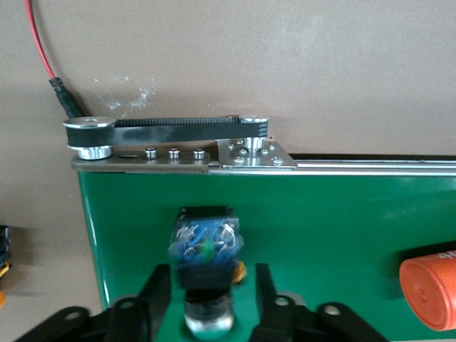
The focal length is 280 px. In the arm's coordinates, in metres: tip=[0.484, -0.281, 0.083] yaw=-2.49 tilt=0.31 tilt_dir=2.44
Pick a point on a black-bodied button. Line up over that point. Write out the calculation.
Black-bodied button: at (206, 245)
Where the gripper would land: (212, 278)
Gap right in the picture ≈ -0.003 m
Gap up in the picture ≈ 0.020 m
Picture right, in the arm's axes = (cos(yaw), sin(yaw)) = (cos(-2.49), sin(-2.49)) = (-0.795, -0.606)
Picture up, in the arm's axes = (-sin(yaw), cos(yaw)) = (0.606, -0.795)
Move = gap right × picture right + gap up × picture up = -0.003 × (-0.795, -0.606) + 0.020 × (0.606, -0.795) = (0.015, -0.014) m
Goal = tip + move = (0.484, -0.281) + (0.015, -0.014) = (0.499, -0.295) m
Distance to move = √(0.015² + (-0.014)²) = 0.021 m
Lined up before moving (within 0.02 m)? 0.021 ≥ 0.02, so no
